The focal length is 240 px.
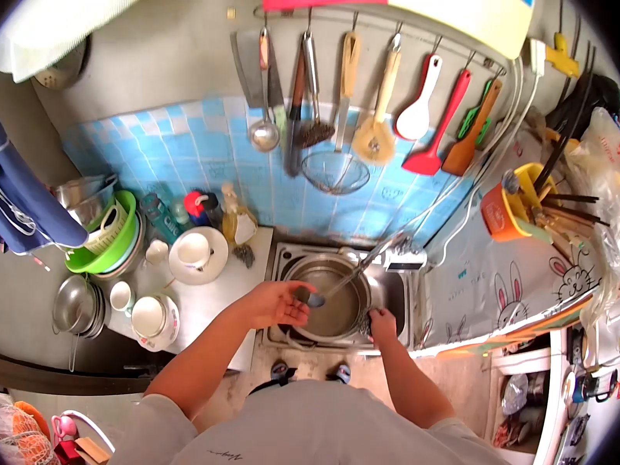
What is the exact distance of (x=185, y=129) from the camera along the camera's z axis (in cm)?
50.8

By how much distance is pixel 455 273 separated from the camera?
629mm

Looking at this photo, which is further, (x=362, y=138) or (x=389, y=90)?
(x=362, y=138)

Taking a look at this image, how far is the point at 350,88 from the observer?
38.0 cm

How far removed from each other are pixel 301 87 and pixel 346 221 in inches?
19.93

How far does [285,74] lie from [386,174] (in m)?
0.371

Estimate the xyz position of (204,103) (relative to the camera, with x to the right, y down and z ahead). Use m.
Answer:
(-0.233, -0.297, 0.443)

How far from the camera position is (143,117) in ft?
1.458

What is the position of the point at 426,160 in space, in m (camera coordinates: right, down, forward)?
(0.290, -0.180, 0.524)

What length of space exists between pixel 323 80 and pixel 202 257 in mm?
570

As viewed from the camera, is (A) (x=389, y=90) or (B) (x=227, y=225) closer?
(A) (x=389, y=90)

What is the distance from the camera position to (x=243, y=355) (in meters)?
1.282

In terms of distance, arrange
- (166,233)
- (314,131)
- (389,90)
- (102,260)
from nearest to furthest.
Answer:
(389,90) < (314,131) < (102,260) < (166,233)

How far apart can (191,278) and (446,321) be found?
821 millimetres

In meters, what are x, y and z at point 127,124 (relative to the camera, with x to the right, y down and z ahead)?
(-0.485, -0.301, 0.453)

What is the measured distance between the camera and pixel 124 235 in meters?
0.571

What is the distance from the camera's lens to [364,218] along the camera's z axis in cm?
78.1

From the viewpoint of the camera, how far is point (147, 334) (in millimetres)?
556

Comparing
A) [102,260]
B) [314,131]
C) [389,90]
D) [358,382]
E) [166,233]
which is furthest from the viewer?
[358,382]

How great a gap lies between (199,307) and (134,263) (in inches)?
11.69

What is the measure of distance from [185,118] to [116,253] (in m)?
0.461

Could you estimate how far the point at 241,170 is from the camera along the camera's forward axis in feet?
2.102

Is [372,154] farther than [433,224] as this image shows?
No
